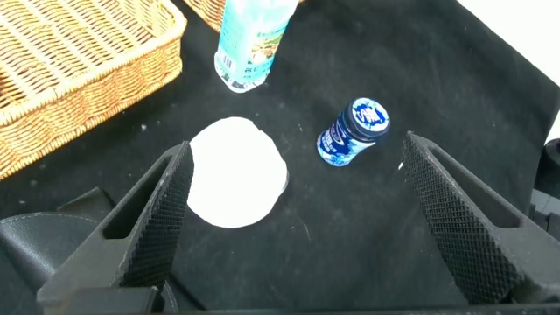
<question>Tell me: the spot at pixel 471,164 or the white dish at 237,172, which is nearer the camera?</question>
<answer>The white dish at 237,172.</answer>
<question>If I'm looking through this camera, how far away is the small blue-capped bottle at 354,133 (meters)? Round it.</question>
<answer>Approximately 0.28 metres.</answer>
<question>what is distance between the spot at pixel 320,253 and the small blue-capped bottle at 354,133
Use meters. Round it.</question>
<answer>Approximately 0.13 metres.</answer>
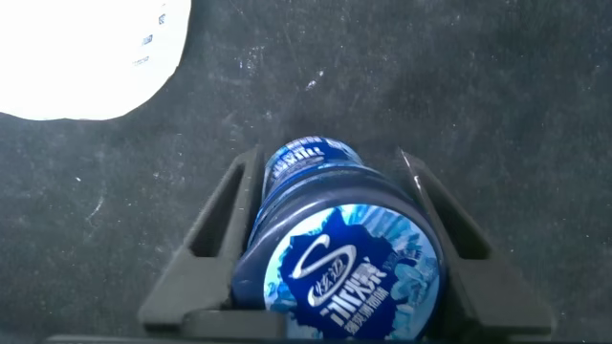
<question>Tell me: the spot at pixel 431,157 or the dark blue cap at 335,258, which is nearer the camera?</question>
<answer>The dark blue cap at 335,258.</answer>
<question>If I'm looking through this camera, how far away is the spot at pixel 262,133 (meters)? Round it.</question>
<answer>Approximately 0.14 metres.</answer>
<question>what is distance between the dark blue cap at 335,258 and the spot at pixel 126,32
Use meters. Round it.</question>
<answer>Approximately 0.12 metres.</answer>
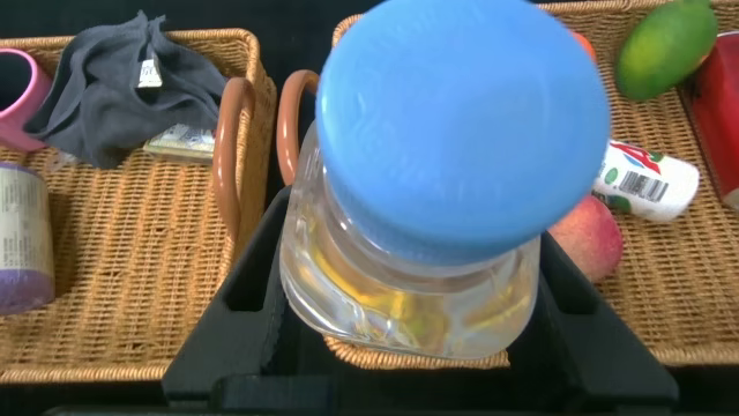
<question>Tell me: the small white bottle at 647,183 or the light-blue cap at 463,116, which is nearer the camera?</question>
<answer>The light-blue cap.</answer>
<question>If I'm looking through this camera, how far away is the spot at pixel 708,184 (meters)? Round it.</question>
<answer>Approximately 0.32 metres.</answer>
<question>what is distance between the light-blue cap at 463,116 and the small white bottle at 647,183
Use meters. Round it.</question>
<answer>Approximately 0.29 metres.</answer>
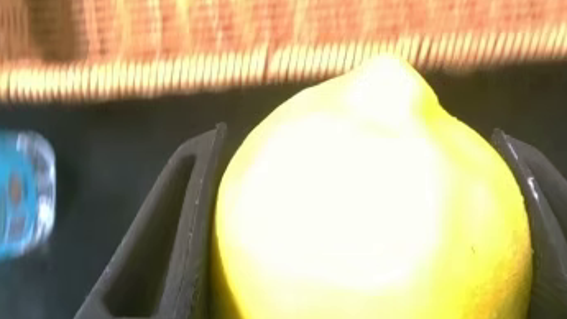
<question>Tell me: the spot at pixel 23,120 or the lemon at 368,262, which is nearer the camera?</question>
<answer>The lemon at 368,262.</answer>
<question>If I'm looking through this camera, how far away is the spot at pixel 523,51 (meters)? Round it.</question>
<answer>Approximately 0.18 metres.</answer>
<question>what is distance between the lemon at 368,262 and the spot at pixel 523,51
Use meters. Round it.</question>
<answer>Approximately 0.13 metres.</answer>
